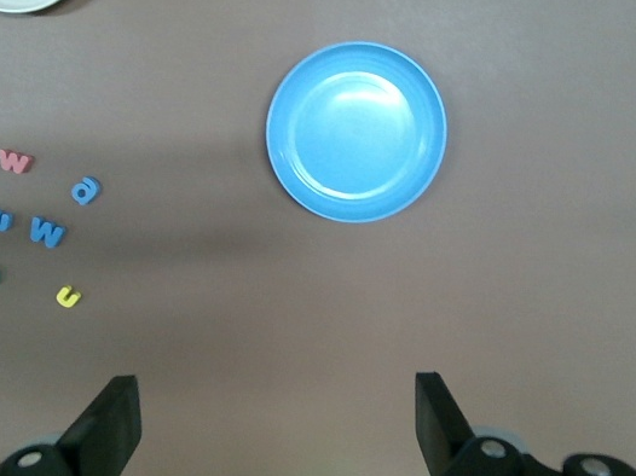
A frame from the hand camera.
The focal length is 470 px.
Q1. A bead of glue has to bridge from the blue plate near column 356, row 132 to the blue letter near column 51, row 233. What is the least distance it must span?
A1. approximately 27 centimetres

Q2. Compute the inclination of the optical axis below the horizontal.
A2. approximately 73°

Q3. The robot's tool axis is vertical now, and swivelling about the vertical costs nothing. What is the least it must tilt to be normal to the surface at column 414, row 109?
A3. approximately 13°

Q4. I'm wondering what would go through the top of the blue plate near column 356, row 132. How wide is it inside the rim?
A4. approximately 19 centimetres

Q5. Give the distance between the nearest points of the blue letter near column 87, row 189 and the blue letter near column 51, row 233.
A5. approximately 4 centimetres

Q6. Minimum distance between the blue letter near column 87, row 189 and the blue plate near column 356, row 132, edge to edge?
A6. approximately 21 centimetres

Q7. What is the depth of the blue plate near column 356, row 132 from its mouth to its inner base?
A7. approximately 2 centimetres

